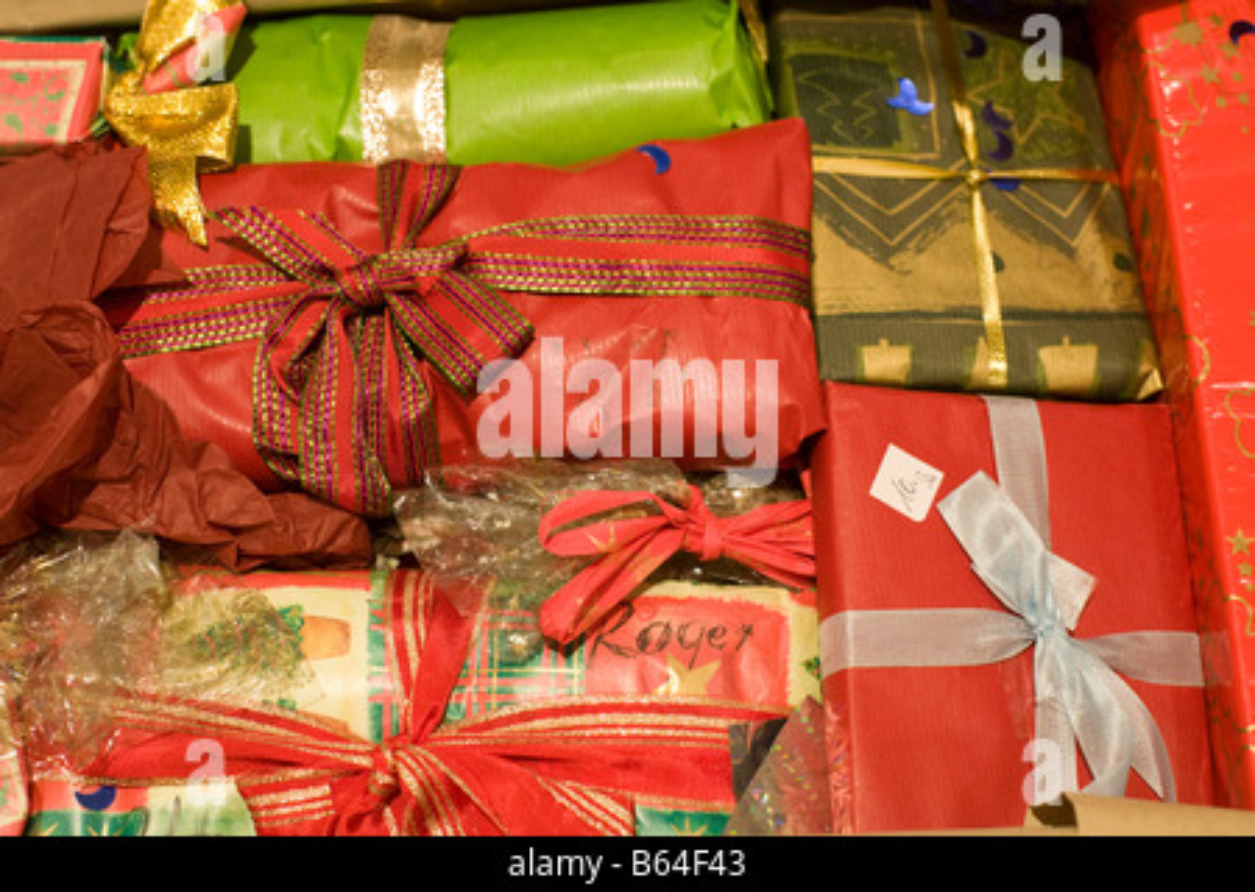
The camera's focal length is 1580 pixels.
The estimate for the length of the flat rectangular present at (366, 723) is 26.7 centimeters.
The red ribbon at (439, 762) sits 56.4 centimeters from the camera.
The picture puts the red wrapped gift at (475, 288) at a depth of 58.7 centimeters.
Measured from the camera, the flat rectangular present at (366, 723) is 58.3 centimeters away.
